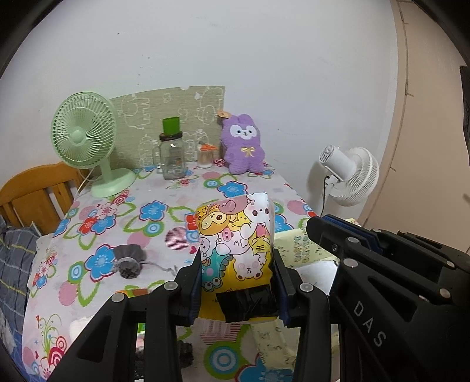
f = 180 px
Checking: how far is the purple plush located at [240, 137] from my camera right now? 55.0 cm
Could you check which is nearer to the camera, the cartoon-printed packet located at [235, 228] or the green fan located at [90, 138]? the cartoon-printed packet
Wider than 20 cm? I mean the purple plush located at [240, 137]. nope
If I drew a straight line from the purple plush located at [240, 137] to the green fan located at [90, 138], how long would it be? 44.3 cm
